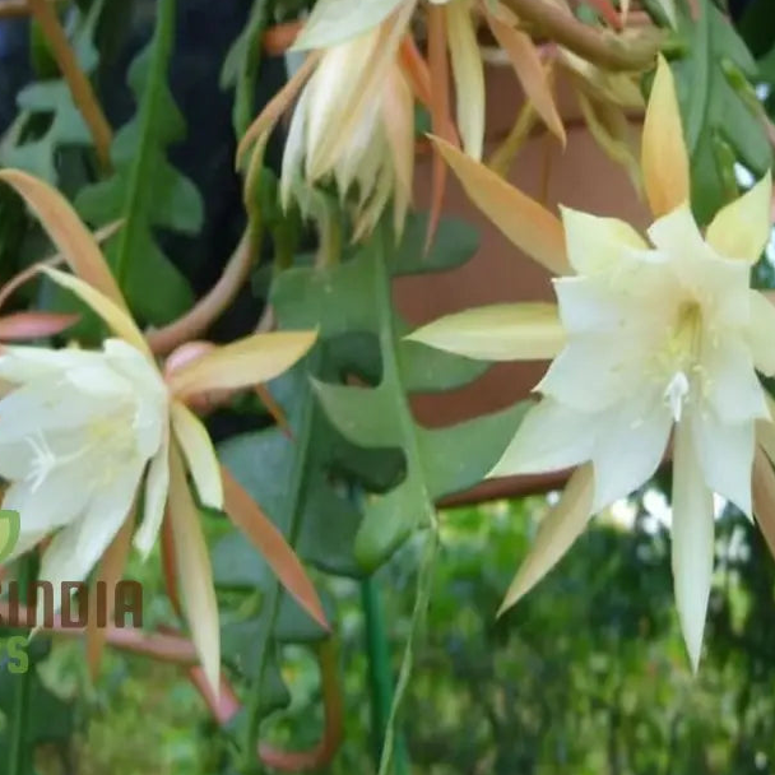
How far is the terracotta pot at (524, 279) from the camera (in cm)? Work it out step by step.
Edges: (604, 151), (417, 418)
True span ≈ 15.7 cm
Span in the image = √((604 - 417)² + (418 - 151)²) = 326 px
Focal length ≈ 1170 px
Distance from the camera = focal length · true span / span in the image = 1170 · 15.7 / 326 = 56.3 cm
